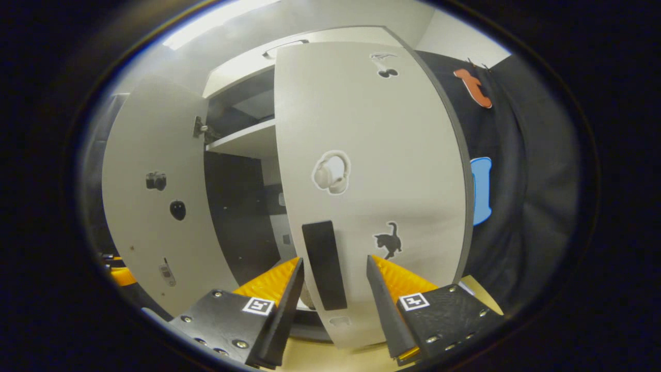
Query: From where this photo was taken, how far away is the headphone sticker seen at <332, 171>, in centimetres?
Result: 19.7 cm.
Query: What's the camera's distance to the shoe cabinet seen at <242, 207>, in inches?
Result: 17.2 in.
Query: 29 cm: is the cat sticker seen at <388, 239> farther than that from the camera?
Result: No.
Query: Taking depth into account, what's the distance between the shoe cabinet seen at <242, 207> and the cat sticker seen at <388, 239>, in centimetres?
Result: 41.4 cm.
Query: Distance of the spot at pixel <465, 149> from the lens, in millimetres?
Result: 183 mm.
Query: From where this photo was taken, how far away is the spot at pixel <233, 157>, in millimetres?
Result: 421 mm.
